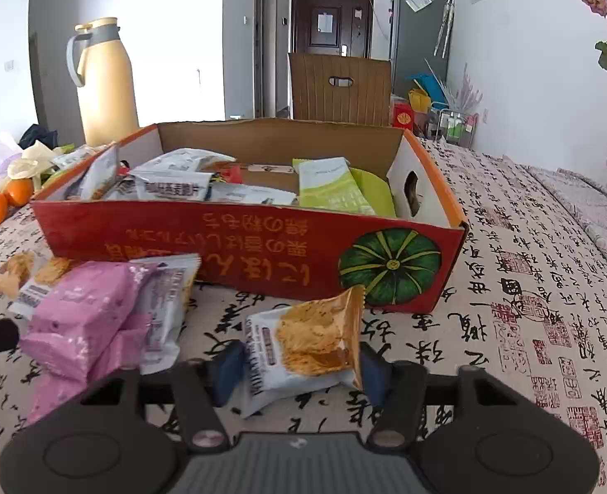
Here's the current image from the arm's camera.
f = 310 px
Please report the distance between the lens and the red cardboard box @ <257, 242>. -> 17.3 cm, roughly.
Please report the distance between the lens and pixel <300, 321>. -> 14.1 cm, roughly.
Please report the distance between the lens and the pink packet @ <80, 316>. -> 12.5 cm, roughly.
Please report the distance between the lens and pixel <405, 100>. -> 229.7 cm, roughly.
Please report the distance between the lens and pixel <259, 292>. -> 20.0 cm, roughly.
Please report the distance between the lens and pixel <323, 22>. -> 366.6 cm, roughly.
